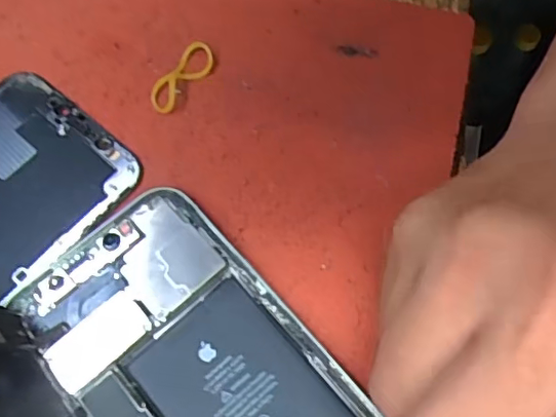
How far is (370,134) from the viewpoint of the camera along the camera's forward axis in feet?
0.710

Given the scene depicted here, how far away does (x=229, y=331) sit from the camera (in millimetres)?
181

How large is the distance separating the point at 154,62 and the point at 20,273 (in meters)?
0.092

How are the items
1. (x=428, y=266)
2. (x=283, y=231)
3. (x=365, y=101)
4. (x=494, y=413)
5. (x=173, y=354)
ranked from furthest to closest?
(x=365, y=101) > (x=283, y=231) > (x=173, y=354) > (x=428, y=266) > (x=494, y=413)

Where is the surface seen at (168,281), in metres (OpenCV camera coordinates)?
(-0.035, 0.023, 0.187)

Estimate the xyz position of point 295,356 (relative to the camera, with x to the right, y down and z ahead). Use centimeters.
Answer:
(0.5, 4.5, 17.8)

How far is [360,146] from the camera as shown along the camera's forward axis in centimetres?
21.4

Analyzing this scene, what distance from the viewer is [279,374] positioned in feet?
0.578

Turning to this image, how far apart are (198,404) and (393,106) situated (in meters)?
0.127

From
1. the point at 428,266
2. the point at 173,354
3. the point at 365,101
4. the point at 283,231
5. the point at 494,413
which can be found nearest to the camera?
the point at 494,413

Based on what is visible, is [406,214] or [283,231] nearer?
[406,214]

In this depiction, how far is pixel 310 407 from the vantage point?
0.173 metres

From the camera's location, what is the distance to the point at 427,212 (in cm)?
15.5

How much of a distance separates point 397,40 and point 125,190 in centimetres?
12.0

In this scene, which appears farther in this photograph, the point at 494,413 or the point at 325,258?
the point at 325,258

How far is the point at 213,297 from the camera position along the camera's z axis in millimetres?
185

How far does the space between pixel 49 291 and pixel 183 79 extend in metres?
0.090

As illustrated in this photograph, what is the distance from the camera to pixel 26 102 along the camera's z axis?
21.4 cm

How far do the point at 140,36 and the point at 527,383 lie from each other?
183 mm

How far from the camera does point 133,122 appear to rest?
21.4cm

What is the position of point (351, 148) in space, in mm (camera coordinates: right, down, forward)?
(27, -22, 214)

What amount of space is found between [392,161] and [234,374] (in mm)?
93

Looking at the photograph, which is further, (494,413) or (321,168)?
(321,168)
